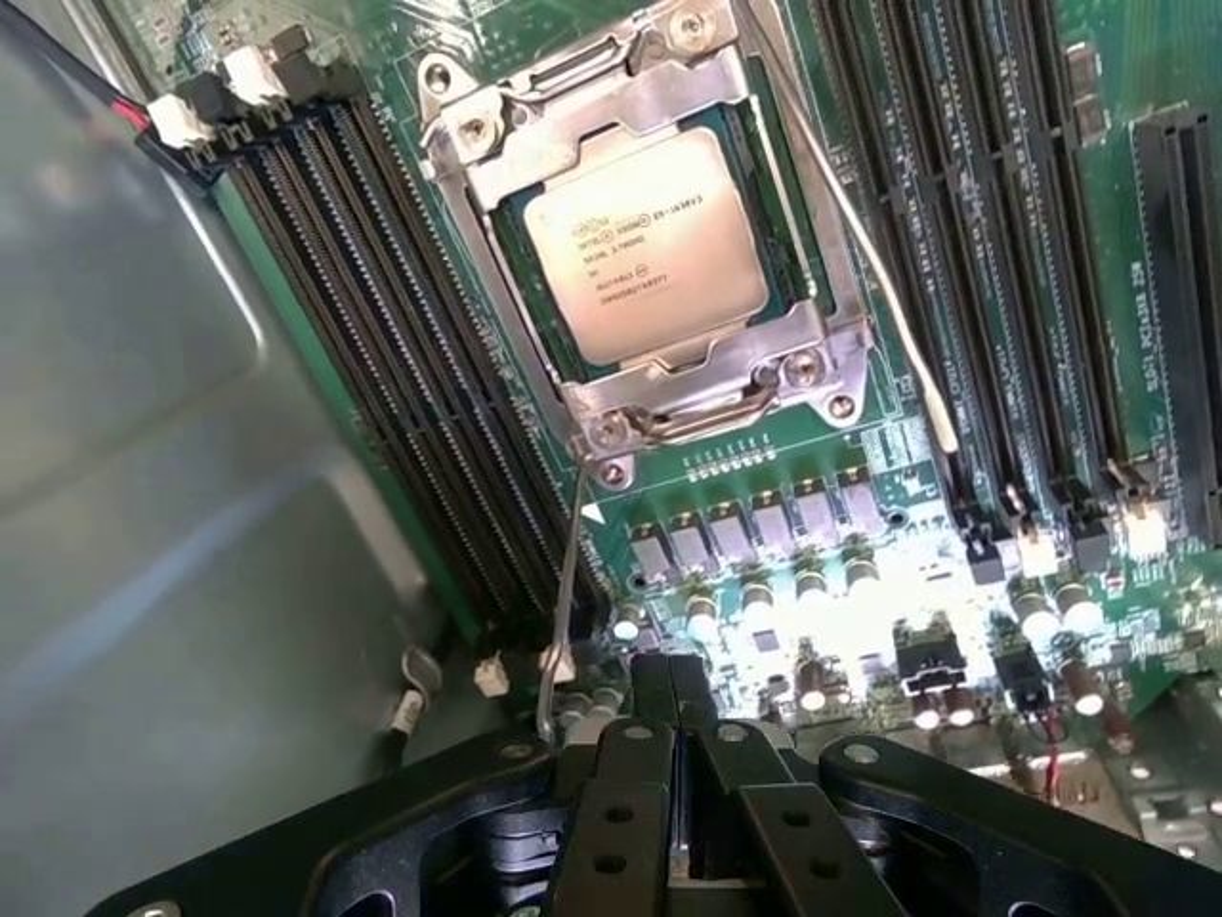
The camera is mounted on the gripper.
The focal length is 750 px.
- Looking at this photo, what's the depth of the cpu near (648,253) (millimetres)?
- About 155 mm from the camera.
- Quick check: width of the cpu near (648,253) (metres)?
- It measures about 0.043 m.
